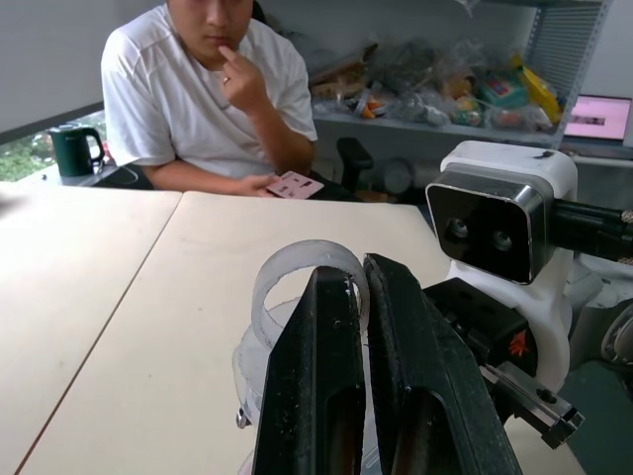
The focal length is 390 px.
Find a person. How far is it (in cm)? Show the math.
Position in the image: (202, 94)
Opposite edges: (104, 98), (310, 98)
Apparent size = 310 - 104 = 206 px
True size: about 46.3 cm
Distance = focal length * true size / apparent size = 390 * 46.3 / 206 = 87.7 cm
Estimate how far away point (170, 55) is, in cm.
79.7
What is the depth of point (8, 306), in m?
0.37
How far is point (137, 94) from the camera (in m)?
0.80
